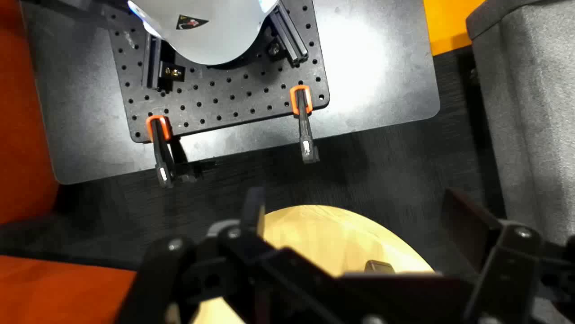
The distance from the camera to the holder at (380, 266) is 28 in.
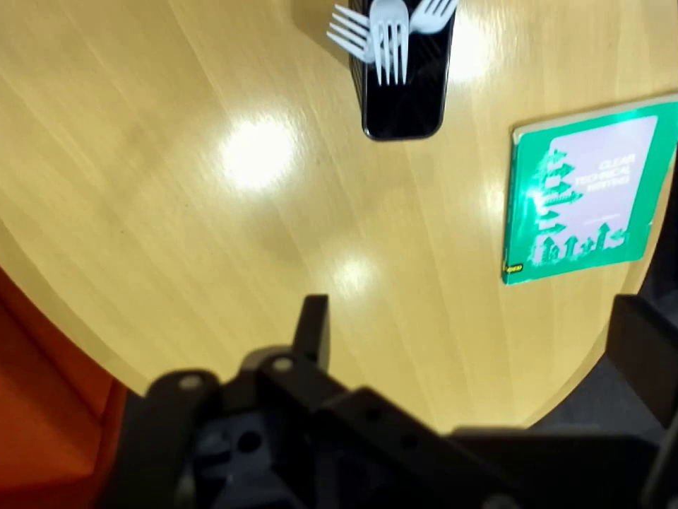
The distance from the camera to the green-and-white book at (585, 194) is 23 in.
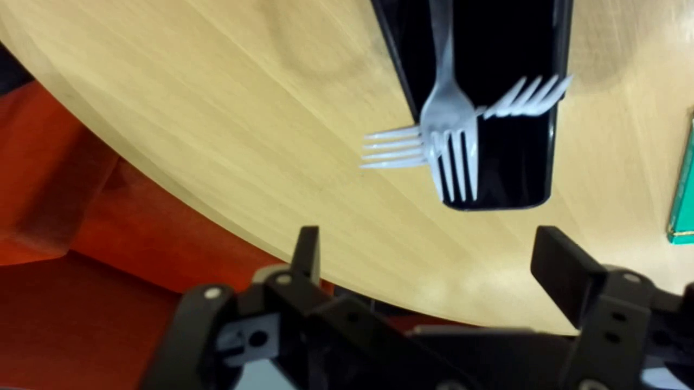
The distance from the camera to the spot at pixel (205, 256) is 42 in.
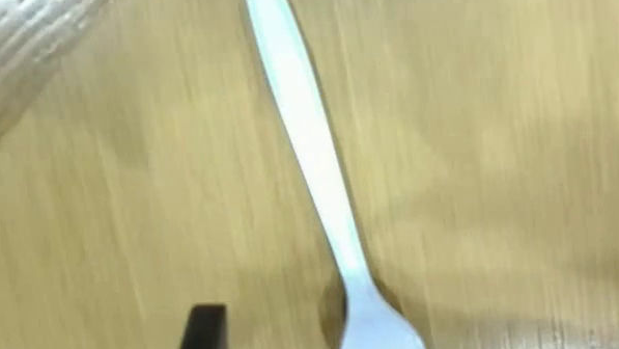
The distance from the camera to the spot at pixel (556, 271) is 9 in.
